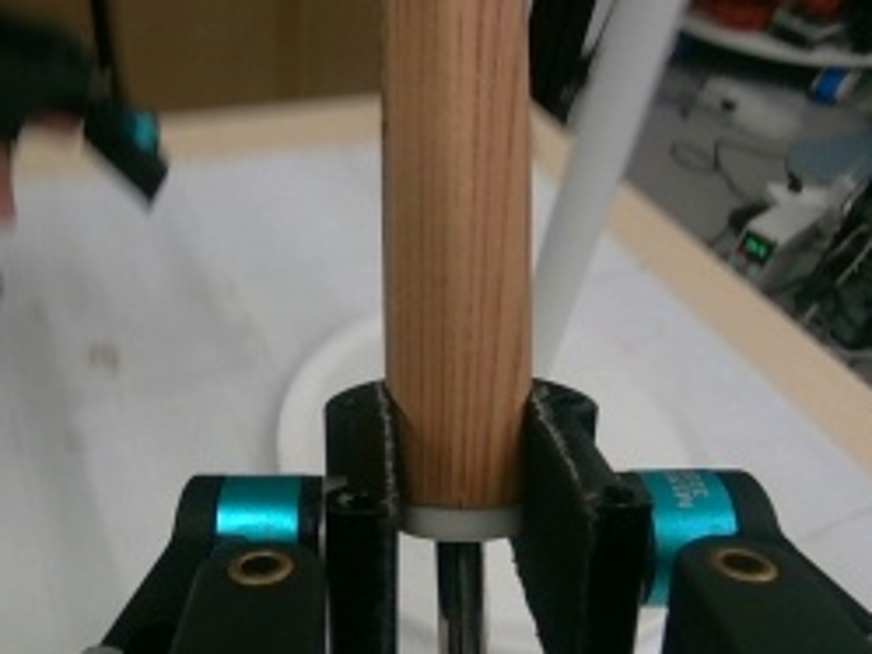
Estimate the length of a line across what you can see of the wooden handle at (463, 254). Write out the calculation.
Actual span ≈ 1.7 cm
Edges: (385, 256), (525, 254)
Span in pixels = √((525 - 385)² + (256 - 254)²) = 140 px
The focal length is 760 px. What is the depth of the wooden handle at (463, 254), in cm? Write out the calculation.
Depth = focal length × actual span / span in pixels = 760 × 1.7 / 140 = 9.2 cm
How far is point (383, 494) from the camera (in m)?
0.080
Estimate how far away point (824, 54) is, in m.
2.333
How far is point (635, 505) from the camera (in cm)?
7.6
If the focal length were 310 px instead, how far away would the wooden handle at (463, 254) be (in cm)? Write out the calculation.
Depth = focal length × actual span / span in pixels = 310 × 1.7 / 140 = 3.8 cm
